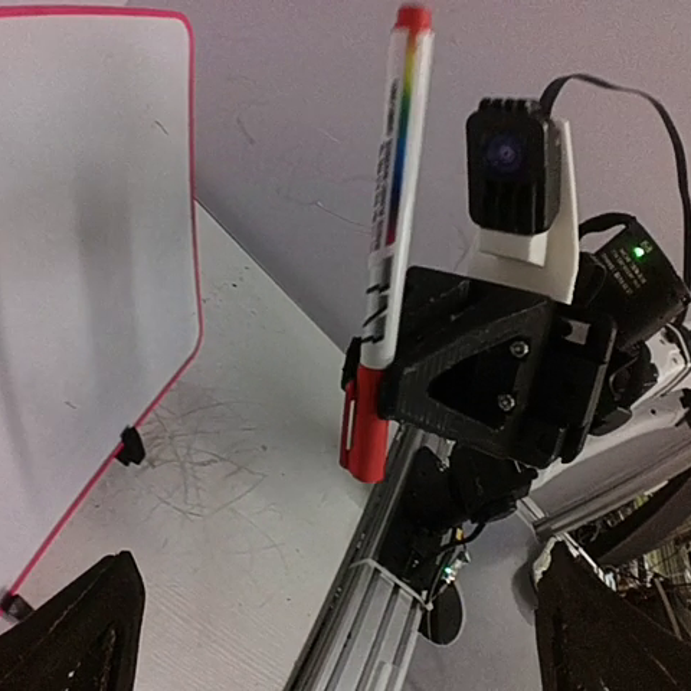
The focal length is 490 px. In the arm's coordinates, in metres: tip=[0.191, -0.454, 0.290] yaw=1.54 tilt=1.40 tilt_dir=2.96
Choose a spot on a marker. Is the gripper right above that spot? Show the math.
Marker: pixel (364, 432)
Going straight down, the gripper lands at: (58, 674)
Error right in the image: about 0.017 m
Error up in the image: about 0.058 m
Image right, in the arm's axes = (cos(yaw), sin(yaw)) = (cos(1.54), sin(1.54)) = (0.031, 1.000)
Image up, in the arm's axes = (-sin(yaw), cos(yaw)) = (-1.000, 0.031)
Move = error right * image right + error up * image up = 0.017 * (0.031, 1.000) + 0.058 * (-1.000, 0.031) = (-0.057, 0.019) m
Target = tip + move = (0.191, -0.454) + (-0.057, 0.019) = (0.134, -0.435) m
Distance to move = sqrt((-0.057)^2 + 0.019^2) = 0.060 m
Lined up (within 0.02 m)? 0.060 >= 0.02, so no
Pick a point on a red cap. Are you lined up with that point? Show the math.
Red cap: pixel (413, 17)
Going straight down, the gripper lands at: (58, 674)
Error right in the image: about -0.050 m, ignoring height (the point only appears right of the landing spot because of the viewpoint)
Error up in the image: about 0.086 m
Image right, in the arm's axes = (cos(yaw), sin(yaw)) = (cos(1.54), sin(1.54)) = (0.031, 1.000)
Image up, in the arm's axes = (-sin(yaw), cos(yaw)) = (-1.000, 0.031)
Move = error right * image right + error up * image up = -0.050 * (0.031, 1.000) + 0.086 * (-1.000, 0.031) = (-0.088, -0.047) m
Target = tip + move = (0.191, -0.454) + (-0.088, -0.047) = (0.103, -0.501) m
Distance to move = sqrt((-0.088)^2 + (-0.047)^2) = 0.100 m
Lined up (within 0.02 m)? 0.100 >= 0.02, so no
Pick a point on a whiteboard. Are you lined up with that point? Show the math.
Whiteboard: pixel (48, 305)
Going straight down, the gripper lands at: (58, 674)
Error right in the image: about -0.100 m
Error up in the image: about 0.157 m
Image right, in the arm's axes = (cos(yaw), sin(yaw)) = (cos(1.54), sin(1.54)) = (0.031, 1.000)
Image up, in the arm's axes = (-sin(yaw), cos(yaw)) = (-1.000, 0.031)
Move = error right * image right + error up * image up = -0.100 * (0.031, 1.000) + 0.157 * (-1.000, 0.031) = (-0.160, -0.095) m
Target = tip + move = (0.191, -0.454) + (-0.160, -0.095) = (0.031, -0.549) m
Distance to move = sqrt((-0.160)^2 + (-0.095)^2) = 0.186 m
Lined up (within 0.02 m)? 0.186 >= 0.02, so no
